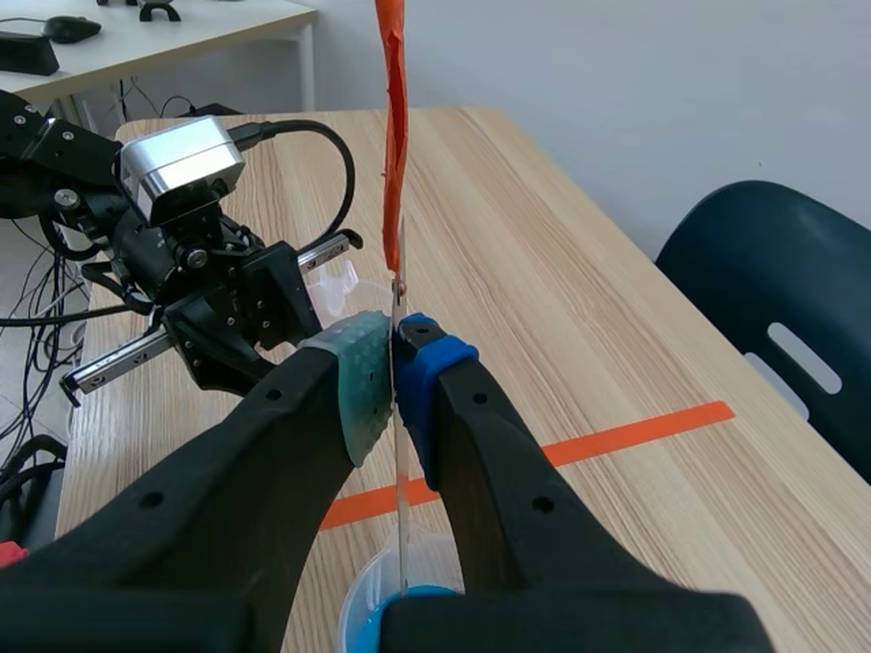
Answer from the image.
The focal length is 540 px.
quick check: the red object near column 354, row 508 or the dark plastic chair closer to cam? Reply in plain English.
It's the red object.
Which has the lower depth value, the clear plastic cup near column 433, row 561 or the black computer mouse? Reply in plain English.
The clear plastic cup, it seems.
